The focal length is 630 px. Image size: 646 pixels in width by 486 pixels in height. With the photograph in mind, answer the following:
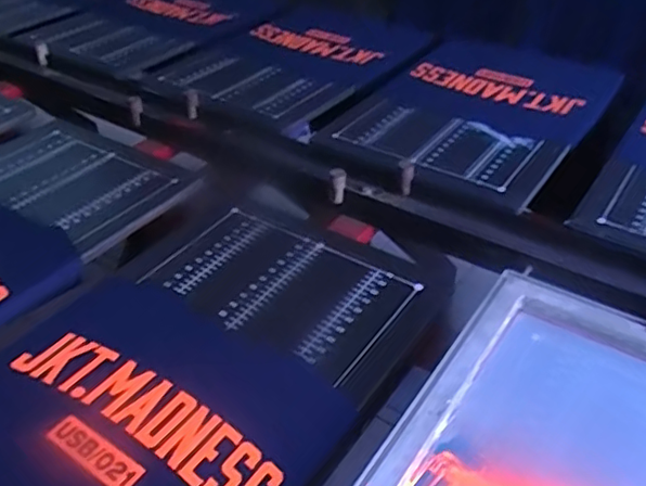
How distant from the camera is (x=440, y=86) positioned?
1.273 meters

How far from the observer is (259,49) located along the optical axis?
1.417m

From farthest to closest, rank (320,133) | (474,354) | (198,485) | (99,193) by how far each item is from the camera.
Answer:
(320,133) → (99,193) → (474,354) → (198,485)

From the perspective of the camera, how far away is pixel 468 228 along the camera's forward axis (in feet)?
2.954

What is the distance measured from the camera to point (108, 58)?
139.9 centimetres

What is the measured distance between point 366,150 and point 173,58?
0.567 meters

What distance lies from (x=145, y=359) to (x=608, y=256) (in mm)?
603

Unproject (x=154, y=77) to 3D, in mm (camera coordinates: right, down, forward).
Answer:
(-355, -349, 1330)

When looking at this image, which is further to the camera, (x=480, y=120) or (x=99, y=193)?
(x=480, y=120)

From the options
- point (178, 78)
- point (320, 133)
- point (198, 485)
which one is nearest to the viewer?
point (198, 485)

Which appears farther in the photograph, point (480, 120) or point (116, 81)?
point (116, 81)

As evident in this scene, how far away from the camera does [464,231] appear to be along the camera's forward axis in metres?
0.890

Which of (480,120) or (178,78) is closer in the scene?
(480,120)

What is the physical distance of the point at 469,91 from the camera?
1.254 m

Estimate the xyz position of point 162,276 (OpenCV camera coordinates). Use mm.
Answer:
(-216, 44, 851)

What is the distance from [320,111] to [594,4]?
1.021 meters

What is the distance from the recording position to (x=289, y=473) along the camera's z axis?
2.043ft

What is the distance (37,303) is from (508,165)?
745mm

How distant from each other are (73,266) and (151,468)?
34.9 centimetres

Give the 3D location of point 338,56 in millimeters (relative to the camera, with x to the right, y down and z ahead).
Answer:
(35, -412, 1402)

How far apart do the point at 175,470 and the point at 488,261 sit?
0.465 m

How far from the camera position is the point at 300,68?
1.346 m

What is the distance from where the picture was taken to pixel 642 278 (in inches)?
31.15
